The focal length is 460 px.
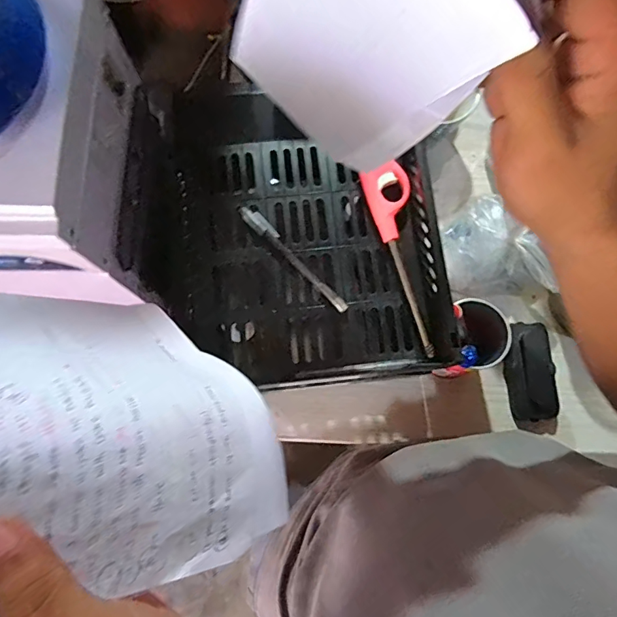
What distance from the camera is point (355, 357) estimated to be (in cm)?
44.0

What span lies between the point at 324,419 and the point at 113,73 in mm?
503

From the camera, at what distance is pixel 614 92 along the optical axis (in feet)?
0.625

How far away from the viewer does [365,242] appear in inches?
18.15

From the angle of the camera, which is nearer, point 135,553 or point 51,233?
point 135,553

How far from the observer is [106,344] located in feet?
0.909

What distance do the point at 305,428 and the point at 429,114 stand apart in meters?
0.370

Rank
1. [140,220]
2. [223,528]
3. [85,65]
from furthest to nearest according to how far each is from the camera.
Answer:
[140,220] > [85,65] > [223,528]

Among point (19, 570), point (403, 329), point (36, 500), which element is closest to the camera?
point (19, 570)

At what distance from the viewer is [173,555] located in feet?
0.757

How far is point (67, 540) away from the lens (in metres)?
0.190

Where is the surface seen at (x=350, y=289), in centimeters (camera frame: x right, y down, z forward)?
(4.1, -1.9, 45.4)

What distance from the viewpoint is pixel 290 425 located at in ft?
1.709

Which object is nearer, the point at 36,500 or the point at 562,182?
the point at 36,500

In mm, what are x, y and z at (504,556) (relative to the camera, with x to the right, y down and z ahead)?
(107, 135, 253)

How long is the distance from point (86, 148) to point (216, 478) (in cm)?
43.1

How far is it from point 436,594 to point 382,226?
12.16 inches

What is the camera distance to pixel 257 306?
43.8cm

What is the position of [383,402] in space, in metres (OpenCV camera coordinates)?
(0.085, 0.107, 0.524)

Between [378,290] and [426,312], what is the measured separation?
5.1 centimetres

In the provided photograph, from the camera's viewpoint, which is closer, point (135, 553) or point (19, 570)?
point (19, 570)

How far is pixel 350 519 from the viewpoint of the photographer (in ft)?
1.232

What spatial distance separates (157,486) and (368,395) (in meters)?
0.334
